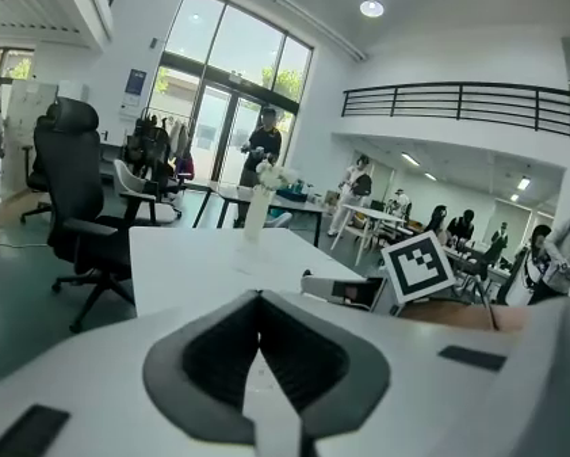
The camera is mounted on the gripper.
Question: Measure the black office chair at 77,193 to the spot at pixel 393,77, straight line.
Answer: Around 5.50 m

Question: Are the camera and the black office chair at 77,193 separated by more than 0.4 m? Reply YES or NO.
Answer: YES

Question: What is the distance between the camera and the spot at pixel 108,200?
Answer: Around 2.19 m

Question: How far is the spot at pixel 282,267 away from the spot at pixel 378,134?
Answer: Around 4.46 m

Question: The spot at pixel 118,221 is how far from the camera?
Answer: Around 1.00 m

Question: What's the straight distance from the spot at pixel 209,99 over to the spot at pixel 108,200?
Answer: Around 2.56 m

